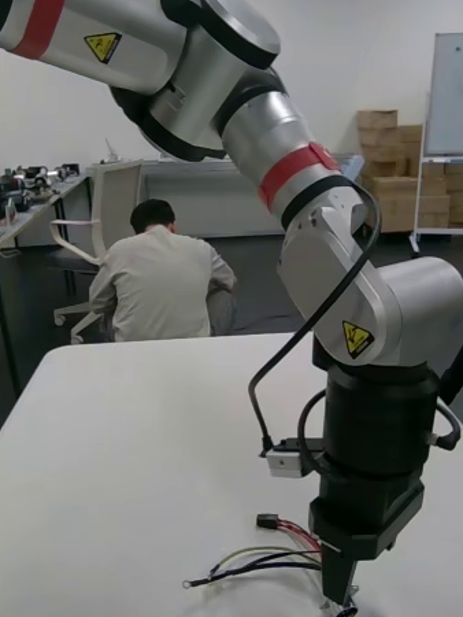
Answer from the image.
How do the spot at pixel (462,491) and the spot at pixel (366,344) compare, which is closer to the camera?
=> The spot at pixel (366,344).
How far off is the spot at pixel (41,280) from whoever took this picture? No need to be exact.
=> 4.01m.
Can you tell if the spot at pixel (25,451) is more than 1m away from the camera?
=> No.
is the spot at pixel (274,132) nearer to camera compared to the spot at pixel (362,155)
=> Yes.
What is the true 3D distance from the spot at pixel (366,344) to the spot at pixel (41,280)? No need to be exact.
=> 3.95m.
